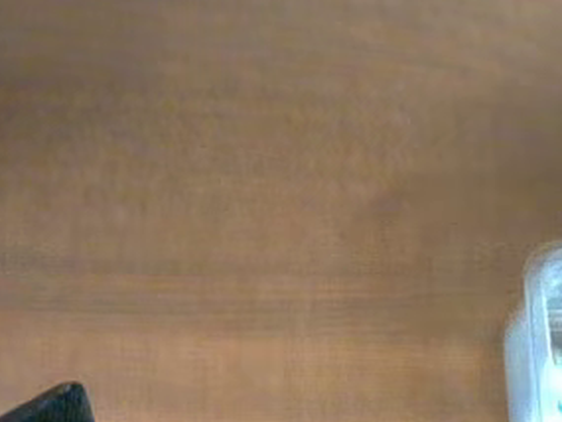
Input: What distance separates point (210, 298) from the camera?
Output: About 39.7 cm.
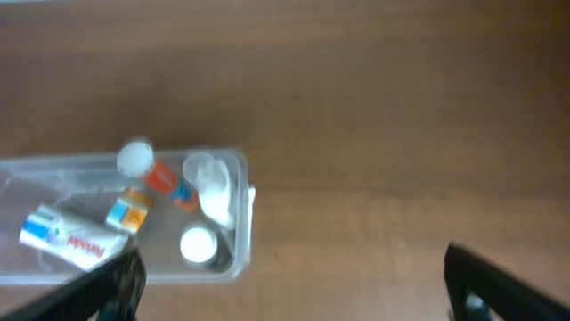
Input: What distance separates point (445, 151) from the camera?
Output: About 39.6 cm.
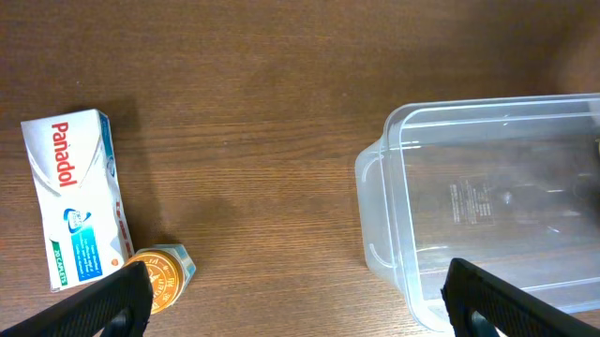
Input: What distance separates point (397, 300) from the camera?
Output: About 26.6 cm.
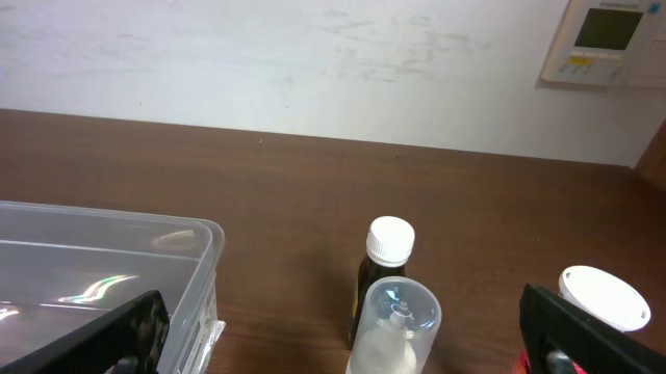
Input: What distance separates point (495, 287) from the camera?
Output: About 33.8 cm.
